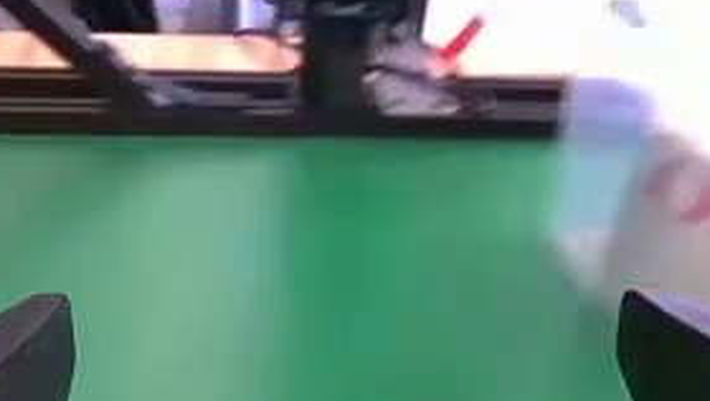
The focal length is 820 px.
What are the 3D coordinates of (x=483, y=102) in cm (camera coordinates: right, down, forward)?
(9.3, -7.3, 62.2)

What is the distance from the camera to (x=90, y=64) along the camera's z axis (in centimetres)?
55.4

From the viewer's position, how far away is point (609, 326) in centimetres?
44.5

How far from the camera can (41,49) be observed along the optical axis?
2.139 feet

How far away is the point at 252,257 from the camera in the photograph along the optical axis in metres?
0.467

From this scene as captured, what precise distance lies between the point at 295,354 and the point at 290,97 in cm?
25.9

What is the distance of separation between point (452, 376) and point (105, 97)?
32.4 centimetres

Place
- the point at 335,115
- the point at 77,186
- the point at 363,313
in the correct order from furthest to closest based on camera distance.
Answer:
the point at 335,115, the point at 77,186, the point at 363,313

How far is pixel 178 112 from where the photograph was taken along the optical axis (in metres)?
0.575

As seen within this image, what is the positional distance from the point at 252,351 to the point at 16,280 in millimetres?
136

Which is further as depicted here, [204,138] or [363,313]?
[204,138]

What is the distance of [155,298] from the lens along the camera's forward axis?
42.9 centimetres

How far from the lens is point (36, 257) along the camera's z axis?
17.59 inches

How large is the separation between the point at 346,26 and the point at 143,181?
0.563 feet

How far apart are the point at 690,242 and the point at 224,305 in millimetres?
225

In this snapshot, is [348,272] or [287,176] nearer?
[348,272]

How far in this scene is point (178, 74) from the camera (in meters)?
0.619

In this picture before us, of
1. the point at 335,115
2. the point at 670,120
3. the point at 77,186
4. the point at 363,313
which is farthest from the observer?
the point at 335,115

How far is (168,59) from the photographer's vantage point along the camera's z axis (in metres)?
0.670

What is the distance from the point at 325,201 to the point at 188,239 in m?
0.095

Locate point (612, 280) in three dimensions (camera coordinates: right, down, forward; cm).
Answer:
(13.4, 4.2, 44.6)

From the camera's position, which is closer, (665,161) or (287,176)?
(665,161)

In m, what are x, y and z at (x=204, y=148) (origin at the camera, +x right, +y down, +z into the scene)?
(-0.106, -0.036, 0.567)
